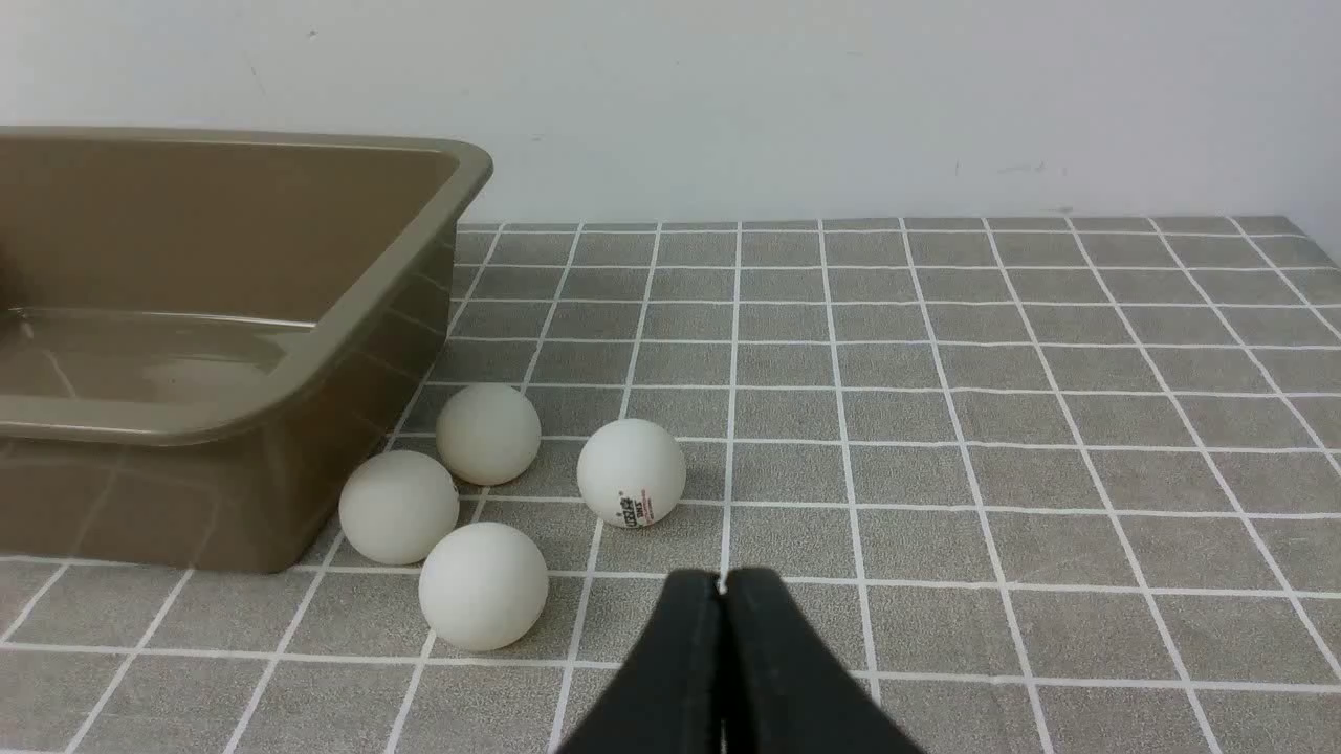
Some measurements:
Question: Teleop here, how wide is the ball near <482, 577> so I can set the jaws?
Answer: about 39 mm

